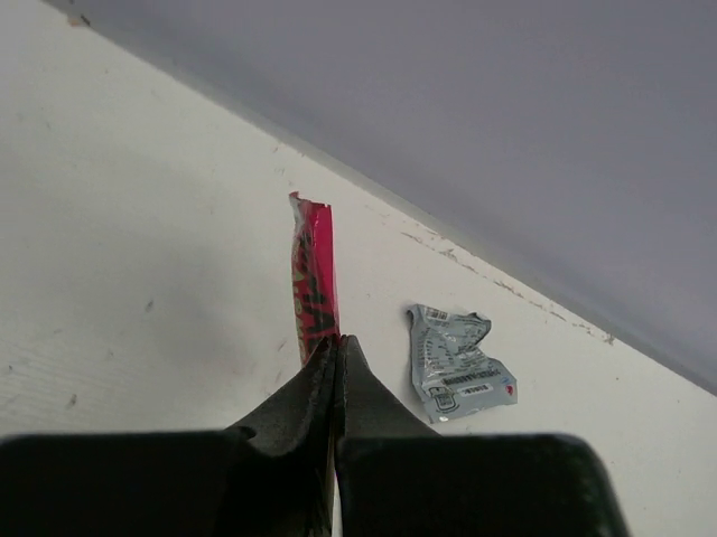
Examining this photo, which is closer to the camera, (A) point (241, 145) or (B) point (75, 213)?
(B) point (75, 213)

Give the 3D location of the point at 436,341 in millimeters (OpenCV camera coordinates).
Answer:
(55, 55, 342)

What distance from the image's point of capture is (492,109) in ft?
1.023

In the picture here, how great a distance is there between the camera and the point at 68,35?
285 mm

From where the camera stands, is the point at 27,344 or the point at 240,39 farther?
the point at 240,39

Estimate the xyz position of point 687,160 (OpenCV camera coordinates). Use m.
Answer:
(0.232, -0.081, 0.311)

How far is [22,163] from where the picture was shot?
24.8 centimetres

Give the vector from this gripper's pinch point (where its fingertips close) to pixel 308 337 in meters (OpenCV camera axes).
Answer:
(-0.011, -0.002, 0.003)

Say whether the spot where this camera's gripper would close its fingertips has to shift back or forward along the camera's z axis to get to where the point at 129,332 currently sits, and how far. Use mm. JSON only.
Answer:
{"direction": "forward", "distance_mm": 99}

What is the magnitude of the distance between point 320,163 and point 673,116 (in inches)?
9.89

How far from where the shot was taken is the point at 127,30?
0.313m

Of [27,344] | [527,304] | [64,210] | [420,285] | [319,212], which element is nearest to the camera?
[319,212]

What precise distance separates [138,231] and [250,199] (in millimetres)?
78

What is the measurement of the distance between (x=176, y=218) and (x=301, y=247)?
0.175 meters

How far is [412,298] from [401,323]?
0.026 m

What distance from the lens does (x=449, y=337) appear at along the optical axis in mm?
352

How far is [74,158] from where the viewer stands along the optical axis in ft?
0.860

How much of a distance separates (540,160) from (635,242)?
13.7 centimetres

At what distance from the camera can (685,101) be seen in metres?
0.274

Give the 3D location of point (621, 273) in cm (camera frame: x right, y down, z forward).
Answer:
(26.0, 0.1, 44.0)

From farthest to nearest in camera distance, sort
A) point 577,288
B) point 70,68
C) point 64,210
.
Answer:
point 577,288
point 70,68
point 64,210

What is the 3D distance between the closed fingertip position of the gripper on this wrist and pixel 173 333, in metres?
0.153

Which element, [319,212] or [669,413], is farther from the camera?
[669,413]

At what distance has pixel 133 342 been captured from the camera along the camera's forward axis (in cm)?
24.7

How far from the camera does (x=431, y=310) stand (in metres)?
0.347

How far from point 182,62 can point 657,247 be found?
1.422 feet

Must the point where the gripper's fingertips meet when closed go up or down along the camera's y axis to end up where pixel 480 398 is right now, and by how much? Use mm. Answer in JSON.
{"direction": "down", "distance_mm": 70}
